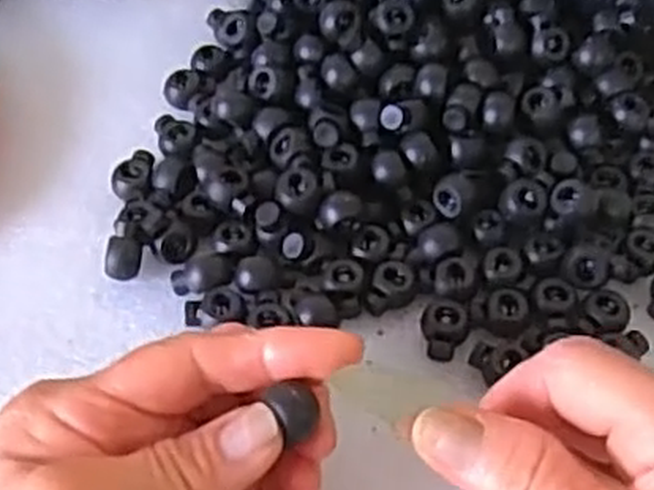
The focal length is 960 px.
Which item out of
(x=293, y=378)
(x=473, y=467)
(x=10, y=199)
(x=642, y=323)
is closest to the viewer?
(x=473, y=467)

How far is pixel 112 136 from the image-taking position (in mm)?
412

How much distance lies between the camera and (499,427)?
25.0 cm

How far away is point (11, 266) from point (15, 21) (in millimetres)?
142

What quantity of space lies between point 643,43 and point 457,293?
155 mm

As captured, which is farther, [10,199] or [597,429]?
[10,199]

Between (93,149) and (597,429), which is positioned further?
(93,149)

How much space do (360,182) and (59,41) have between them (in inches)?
6.83

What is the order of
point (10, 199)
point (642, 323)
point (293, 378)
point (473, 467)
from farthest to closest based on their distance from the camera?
point (10, 199)
point (642, 323)
point (293, 378)
point (473, 467)

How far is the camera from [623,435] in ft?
0.795

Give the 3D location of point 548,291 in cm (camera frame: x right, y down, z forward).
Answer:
(8.2, 1.7, 35.2)

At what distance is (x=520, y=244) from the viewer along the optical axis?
36.8 centimetres

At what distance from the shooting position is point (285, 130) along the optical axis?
0.378 meters

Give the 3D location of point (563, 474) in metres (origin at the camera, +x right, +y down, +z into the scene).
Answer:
(0.059, 0.057, 0.239)

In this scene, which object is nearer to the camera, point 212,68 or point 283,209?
point 283,209

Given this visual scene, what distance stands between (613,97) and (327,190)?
12.7cm

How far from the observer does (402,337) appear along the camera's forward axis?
13.82 inches

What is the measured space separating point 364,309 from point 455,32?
0.129m

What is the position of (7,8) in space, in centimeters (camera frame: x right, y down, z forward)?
(-15.2, -11.3, 45.7)

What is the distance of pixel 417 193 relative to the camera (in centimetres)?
37.6

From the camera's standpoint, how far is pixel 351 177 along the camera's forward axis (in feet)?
1.222

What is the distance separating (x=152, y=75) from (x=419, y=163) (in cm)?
14.1

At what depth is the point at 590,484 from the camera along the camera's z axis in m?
0.236
